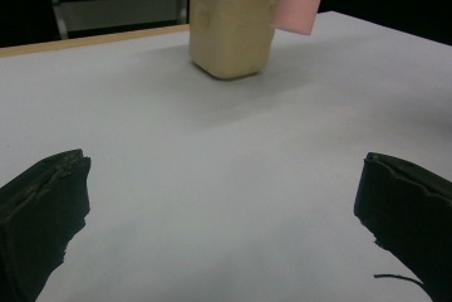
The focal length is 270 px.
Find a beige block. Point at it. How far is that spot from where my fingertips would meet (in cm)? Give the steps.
Where the fingertips would meet: pixel (219, 169), depth ≈ 11.4 cm
Beige block: pixel (231, 38), depth ≈ 28.9 cm
Forward = object depth − fingertip depth = 28.9 − 11.4 = 17.5 cm
Right of the fingertips ≈ 2.8 cm
Down from the fingertips ≈ -12.7 cm
Distance = √(forward² + right² + down²) = √(17.5² + 2.8² + (-12.7)²) = 21.8 cm
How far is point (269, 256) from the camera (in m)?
0.16
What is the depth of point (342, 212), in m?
0.19
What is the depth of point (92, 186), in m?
0.19
